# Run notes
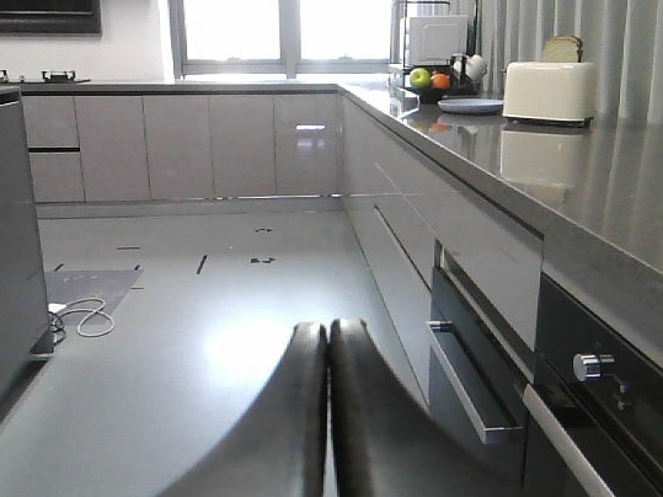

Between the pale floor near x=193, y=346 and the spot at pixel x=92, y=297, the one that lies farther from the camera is the spot at pixel x=92, y=297.
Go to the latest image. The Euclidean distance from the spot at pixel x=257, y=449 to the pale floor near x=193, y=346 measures 223 centimetres.
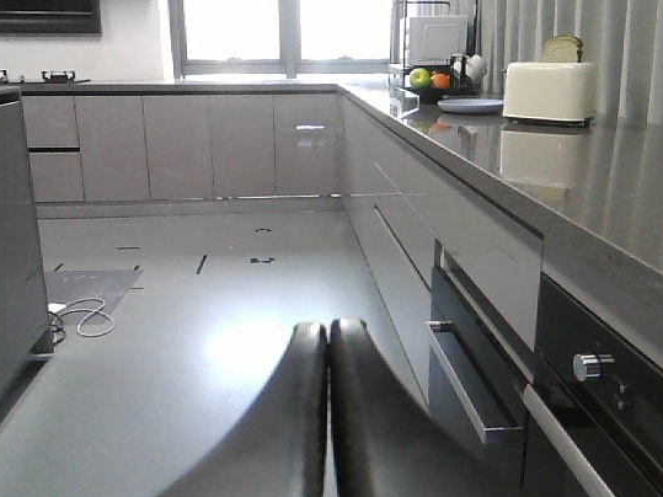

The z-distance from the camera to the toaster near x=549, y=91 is 156 centimetres.
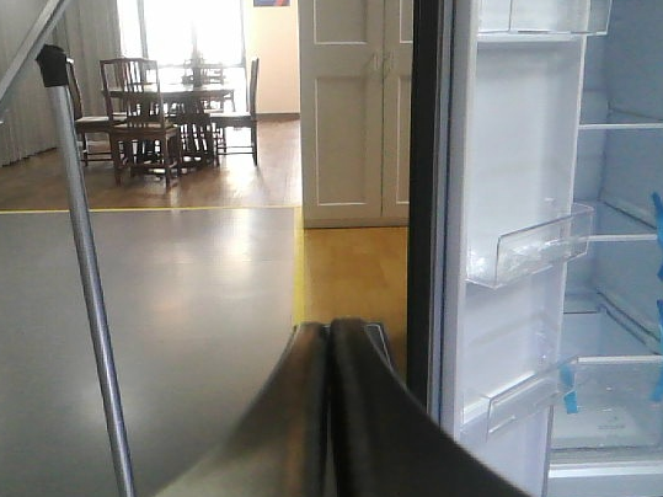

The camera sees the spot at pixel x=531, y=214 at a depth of 109 centimetres.
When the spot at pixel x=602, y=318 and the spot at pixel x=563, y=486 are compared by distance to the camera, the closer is the spot at pixel x=563, y=486.
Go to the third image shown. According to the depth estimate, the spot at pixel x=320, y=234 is 367 centimetres from the camera.
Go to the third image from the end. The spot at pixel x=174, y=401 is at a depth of 188 centimetres.
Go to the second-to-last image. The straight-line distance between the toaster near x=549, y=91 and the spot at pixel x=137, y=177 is 296 centimetres.
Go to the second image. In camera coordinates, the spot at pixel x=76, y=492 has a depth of 150 centimetres.
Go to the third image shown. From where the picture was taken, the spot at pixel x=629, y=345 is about 160 centimetres away.
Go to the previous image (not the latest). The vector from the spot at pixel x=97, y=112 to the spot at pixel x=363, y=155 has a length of 192 centimetres.
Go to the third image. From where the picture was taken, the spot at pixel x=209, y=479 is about 7 centimetres away.
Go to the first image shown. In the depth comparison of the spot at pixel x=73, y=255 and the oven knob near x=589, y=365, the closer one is the oven knob near x=589, y=365.
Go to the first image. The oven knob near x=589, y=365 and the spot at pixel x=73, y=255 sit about 303 centimetres from each other.
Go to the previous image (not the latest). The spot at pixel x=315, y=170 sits 398 centimetres from the camera.
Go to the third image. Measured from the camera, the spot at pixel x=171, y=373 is 212 centimetres away.
